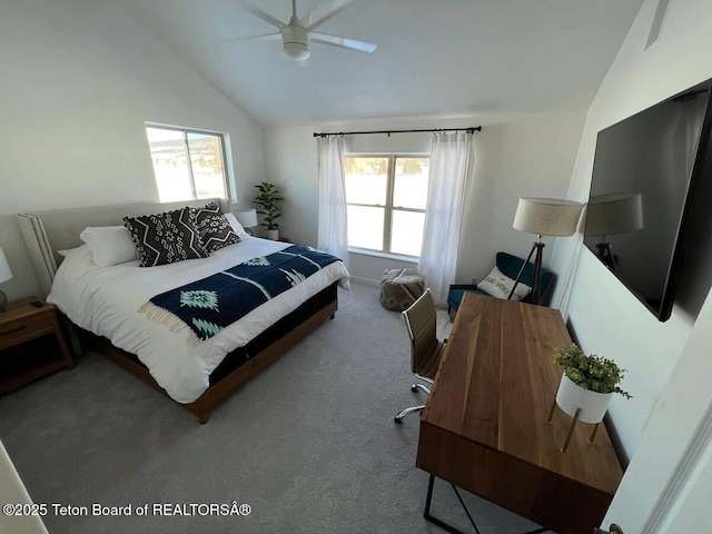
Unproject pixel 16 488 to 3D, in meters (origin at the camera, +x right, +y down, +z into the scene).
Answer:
(-0.60, 0.39, 0.51)

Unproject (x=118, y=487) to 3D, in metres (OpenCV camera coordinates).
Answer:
(-1.23, 1.14, 1.51)

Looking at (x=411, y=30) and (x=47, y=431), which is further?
(x=411, y=30)

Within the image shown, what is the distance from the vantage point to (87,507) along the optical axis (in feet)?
4.69

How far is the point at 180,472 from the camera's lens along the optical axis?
1602mm

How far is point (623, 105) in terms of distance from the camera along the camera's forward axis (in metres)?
1.76

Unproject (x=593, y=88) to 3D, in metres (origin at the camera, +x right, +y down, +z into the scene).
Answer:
(1.92, -1.44, 2.36)

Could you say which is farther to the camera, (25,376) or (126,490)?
(25,376)

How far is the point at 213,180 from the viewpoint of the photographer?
393 cm

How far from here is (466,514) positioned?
1.43m

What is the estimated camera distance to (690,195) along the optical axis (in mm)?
785

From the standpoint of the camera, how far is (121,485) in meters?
1.52

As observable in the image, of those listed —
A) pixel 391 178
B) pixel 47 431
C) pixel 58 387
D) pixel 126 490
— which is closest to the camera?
pixel 126 490

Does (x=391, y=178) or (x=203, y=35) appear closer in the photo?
(x=203, y=35)

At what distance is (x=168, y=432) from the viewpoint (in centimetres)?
182

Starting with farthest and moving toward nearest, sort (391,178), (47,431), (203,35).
(391,178), (203,35), (47,431)

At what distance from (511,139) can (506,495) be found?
9.82ft

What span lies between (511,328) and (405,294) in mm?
1626

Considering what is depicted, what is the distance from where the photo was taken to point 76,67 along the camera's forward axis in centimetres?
246

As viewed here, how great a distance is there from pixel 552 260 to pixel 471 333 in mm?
1849

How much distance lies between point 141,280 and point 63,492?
1.21m

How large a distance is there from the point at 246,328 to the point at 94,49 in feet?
9.24

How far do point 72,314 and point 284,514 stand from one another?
2083 millimetres
